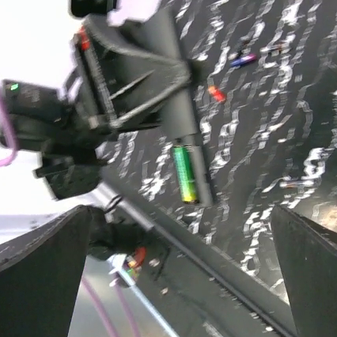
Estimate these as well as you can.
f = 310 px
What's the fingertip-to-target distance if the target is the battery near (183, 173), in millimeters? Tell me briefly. The gap between the jaw tips and the battery near (183, 173) is about 92 mm.
